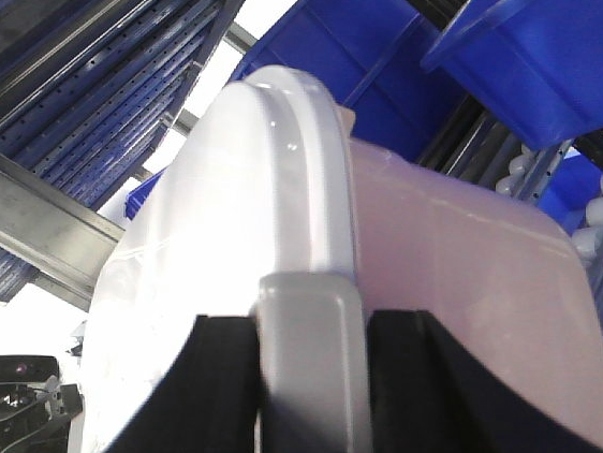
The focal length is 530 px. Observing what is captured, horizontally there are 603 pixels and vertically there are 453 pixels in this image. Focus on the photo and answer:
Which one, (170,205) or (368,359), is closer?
(368,359)

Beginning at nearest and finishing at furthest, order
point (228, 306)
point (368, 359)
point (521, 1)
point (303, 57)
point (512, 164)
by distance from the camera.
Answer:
point (368, 359) < point (228, 306) < point (521, 1) < point (512, 164) < point (303, 57)

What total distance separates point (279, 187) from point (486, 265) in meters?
0.08

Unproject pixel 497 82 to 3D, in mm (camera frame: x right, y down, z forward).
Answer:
(208, -154, 561)

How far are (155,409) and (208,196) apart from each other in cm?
9.6

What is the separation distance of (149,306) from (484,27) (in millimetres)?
421

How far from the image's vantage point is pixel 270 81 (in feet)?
0.47

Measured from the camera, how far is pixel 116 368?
0.22 metres

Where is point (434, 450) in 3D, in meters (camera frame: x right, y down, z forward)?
(0.018, 0.031, 0.076)

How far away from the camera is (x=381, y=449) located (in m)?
0.08

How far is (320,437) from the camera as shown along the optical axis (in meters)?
0.09

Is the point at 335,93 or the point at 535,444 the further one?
the point at 335,93

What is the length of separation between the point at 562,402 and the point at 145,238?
169 mm

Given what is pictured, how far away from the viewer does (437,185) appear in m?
0.17

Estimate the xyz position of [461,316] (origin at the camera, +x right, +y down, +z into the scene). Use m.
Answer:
(0.044, 0.024, 0.146)

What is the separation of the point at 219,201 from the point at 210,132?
30mm

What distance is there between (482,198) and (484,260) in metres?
0.03

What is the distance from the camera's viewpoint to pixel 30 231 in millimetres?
460

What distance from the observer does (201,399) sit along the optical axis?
81mm

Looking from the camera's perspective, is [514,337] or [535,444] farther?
[514,337]

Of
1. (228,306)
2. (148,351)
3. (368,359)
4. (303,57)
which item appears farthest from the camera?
(303,57)

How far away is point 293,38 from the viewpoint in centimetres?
84.7

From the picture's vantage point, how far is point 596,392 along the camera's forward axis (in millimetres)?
163
